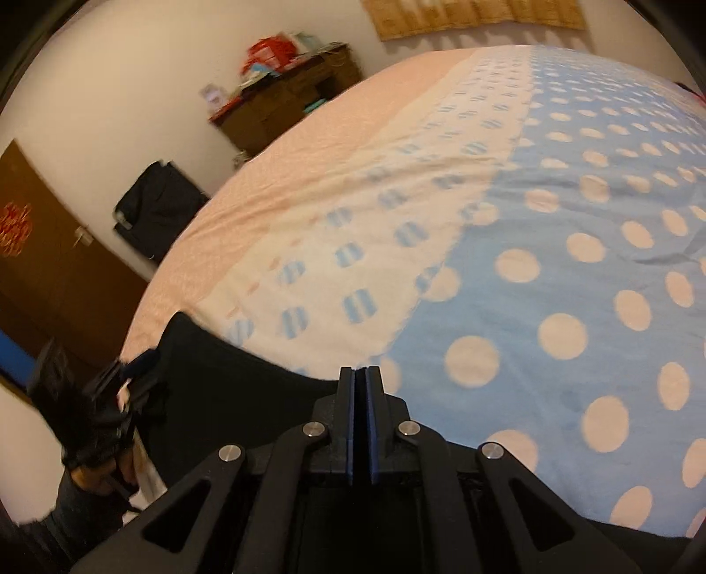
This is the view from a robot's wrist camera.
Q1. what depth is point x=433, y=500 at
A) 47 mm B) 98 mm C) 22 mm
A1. A)

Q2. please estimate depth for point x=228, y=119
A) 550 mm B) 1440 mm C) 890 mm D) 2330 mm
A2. B)

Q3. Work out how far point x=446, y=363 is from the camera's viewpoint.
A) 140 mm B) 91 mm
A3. A)

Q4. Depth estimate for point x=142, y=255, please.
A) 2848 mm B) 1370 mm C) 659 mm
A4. B)

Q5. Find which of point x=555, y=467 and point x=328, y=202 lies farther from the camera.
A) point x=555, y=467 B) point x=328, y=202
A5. B)

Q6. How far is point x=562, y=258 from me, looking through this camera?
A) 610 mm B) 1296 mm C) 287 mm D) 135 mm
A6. D)

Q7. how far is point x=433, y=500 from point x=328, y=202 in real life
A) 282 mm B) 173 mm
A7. A)

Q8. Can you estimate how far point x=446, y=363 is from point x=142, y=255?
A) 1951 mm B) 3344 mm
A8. A)

